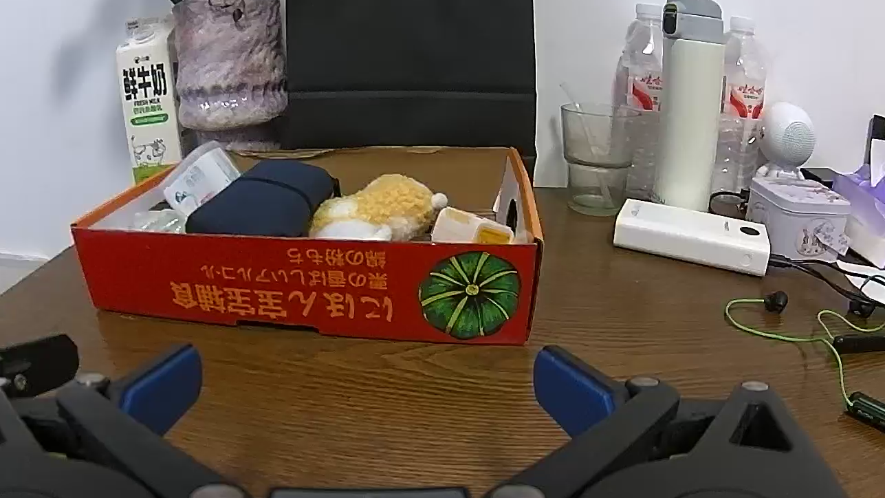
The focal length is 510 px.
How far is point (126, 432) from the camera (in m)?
0.068
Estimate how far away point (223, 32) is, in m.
0.492
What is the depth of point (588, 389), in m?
0.103
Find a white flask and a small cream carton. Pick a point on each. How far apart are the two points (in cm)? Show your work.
White flask: pixel (689, 103), depth ≈ 40.0 cm
Small cream carton: pixel (469, 227), depth ≈ 34.1 cm
Offset in the image plane ≈ 25.7 cm
Depth offset = 40.0 - 34.1 = 5.9 cm
Total distance = sqrt(offset in the image plane^2 + depth offset^2) = sqrt(25.7^2 + 5.9^2) = 26.4 cm
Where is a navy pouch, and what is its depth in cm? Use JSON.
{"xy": [266, 196], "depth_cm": 34.9}
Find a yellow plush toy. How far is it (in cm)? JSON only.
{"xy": [376, 206], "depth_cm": 37.0}
